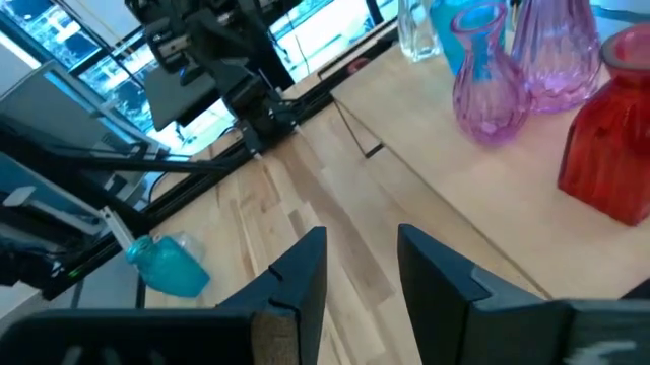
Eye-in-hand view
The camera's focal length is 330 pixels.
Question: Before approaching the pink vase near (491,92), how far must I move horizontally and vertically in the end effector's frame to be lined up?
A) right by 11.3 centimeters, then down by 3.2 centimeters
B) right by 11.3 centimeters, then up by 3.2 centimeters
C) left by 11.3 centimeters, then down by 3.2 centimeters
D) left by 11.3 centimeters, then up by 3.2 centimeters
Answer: B) right by 11.3 centimeters, then up by 3.2 centimeters

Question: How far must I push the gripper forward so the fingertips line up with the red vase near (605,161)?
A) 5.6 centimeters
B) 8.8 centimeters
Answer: B) 8.8 centimeters

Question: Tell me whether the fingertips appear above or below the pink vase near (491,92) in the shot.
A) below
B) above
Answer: A) below

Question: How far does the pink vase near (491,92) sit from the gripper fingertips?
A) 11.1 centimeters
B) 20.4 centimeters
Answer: B) 20.4 centimeters

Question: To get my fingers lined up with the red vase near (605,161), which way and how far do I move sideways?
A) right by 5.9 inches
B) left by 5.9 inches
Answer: A) right by 5.9 inches

